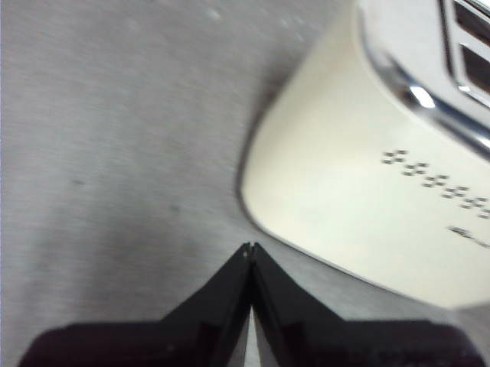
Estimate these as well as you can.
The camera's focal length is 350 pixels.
1. How far must the jaws travel forward to reach the level of the toaster @ (x=360, y=192)?
a: 37 millimeters
b: 77 millimeters
b
2. On which side, left or right, of the fingers is the toaster @ (x=360, y=192)?
a: left
b: right
b
